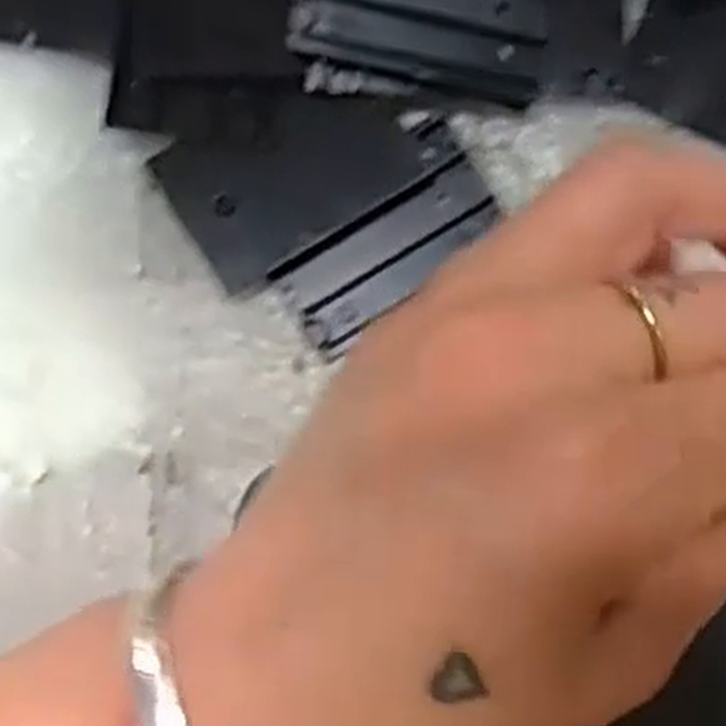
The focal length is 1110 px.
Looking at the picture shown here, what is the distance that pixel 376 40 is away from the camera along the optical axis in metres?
0.26

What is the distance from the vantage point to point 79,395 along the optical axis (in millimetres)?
270

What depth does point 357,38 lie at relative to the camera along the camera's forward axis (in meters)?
0.26

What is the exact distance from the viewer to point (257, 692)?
0.531 ft

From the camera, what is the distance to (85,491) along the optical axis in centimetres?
26.7

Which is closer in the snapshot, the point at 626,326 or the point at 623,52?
the point at 626,326

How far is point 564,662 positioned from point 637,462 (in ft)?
0.11

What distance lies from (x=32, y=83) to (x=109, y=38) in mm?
21

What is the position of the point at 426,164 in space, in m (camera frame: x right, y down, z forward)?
(0.016, -0.045, 0.265)

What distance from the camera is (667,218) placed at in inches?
7.06

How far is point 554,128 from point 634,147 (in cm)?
9.5

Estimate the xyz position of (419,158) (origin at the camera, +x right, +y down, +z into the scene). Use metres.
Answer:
(0.014, -0.046, 0.265)

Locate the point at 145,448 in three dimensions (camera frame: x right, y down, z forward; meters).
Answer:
(-0.049, 0.020, 0.267)

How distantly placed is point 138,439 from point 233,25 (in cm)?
9.5

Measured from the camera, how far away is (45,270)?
275mm

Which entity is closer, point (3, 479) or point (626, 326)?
point (626, 326)

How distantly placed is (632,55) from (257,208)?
94 millimetres

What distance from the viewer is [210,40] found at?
0.874ft

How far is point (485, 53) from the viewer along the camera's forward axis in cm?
25.9
